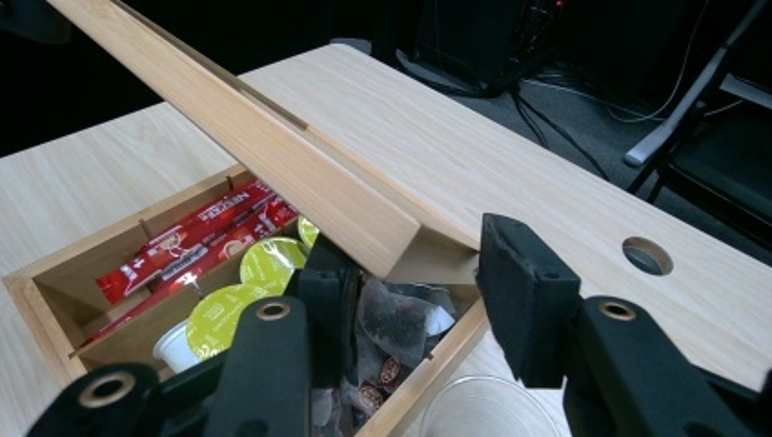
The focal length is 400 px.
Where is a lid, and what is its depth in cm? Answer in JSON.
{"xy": [213, 321], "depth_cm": 22.6}
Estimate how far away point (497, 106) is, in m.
1.770
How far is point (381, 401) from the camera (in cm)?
24.1
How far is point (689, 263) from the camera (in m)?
0.403
